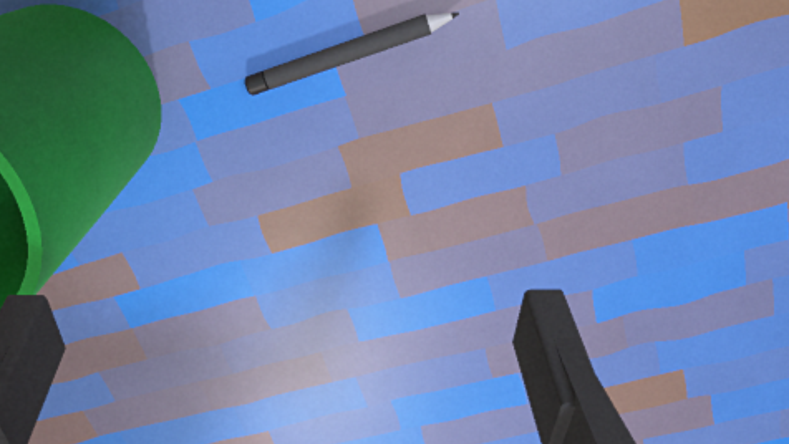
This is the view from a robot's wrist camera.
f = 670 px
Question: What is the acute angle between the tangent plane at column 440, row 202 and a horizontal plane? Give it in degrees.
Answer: 0 degrees.

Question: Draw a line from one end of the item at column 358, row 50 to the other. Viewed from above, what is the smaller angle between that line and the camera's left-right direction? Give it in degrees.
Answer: 17 degrees.

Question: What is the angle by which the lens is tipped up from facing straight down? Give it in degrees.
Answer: 26 degrees.

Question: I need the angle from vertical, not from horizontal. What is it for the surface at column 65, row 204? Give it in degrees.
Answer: 0 degrees.

